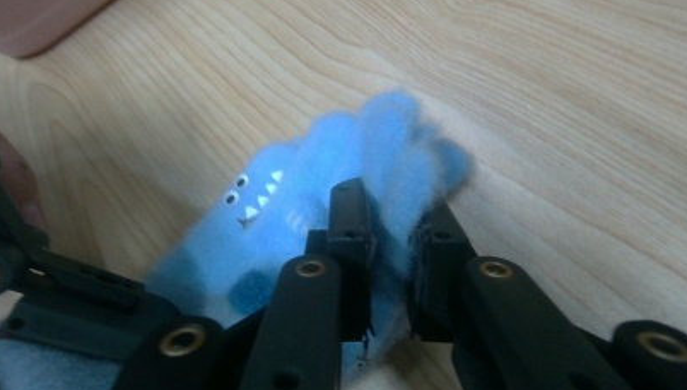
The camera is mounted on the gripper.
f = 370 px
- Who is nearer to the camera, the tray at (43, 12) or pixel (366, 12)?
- Pixel (366, 12).
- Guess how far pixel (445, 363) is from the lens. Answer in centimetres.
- 10cm.
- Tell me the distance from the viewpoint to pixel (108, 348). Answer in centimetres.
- 8cm.
